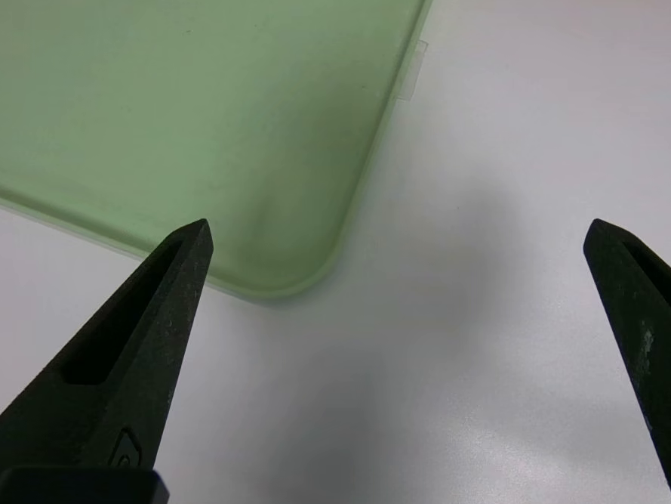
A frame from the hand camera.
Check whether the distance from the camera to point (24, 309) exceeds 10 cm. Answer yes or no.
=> yes
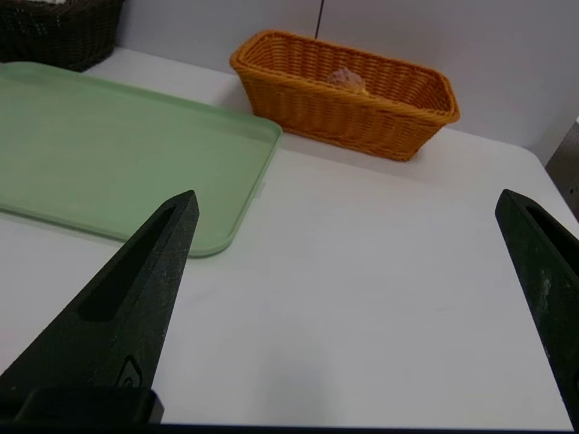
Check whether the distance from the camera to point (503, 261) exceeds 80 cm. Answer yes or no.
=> no
